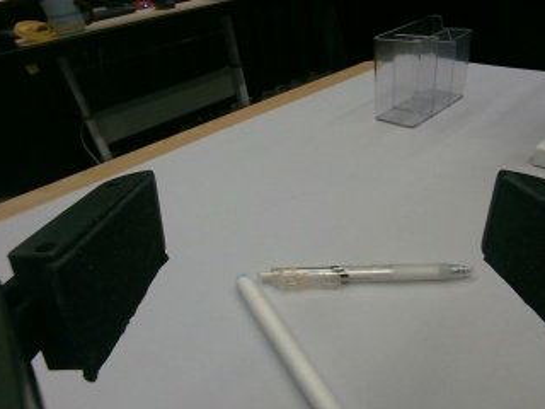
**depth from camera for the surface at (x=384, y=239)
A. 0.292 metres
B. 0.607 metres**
A

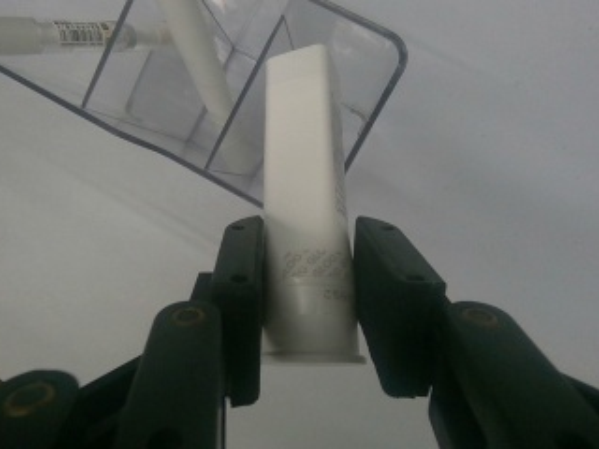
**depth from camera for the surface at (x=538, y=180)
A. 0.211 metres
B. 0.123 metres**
A

